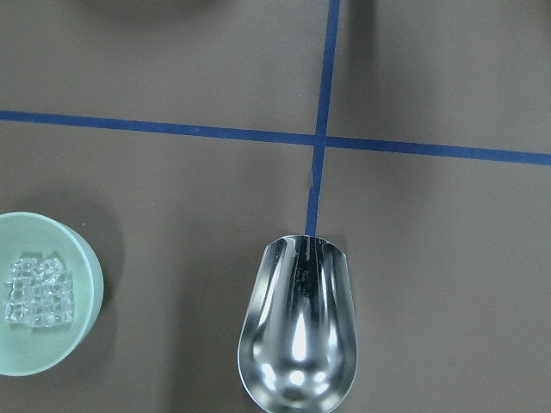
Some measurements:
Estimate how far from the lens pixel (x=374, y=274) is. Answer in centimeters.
It's 36.5 cm away.
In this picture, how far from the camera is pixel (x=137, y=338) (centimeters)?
About 38.0 cm from the camera.
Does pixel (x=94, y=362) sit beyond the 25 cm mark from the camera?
Yes.
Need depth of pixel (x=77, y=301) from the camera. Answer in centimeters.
The camera is 38.2 cm from pixel (x=77, y=301).
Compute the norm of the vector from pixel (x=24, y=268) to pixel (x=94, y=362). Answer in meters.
It comes to 0.114 m.
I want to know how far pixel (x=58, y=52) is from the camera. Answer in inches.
Close to 15.9 in.
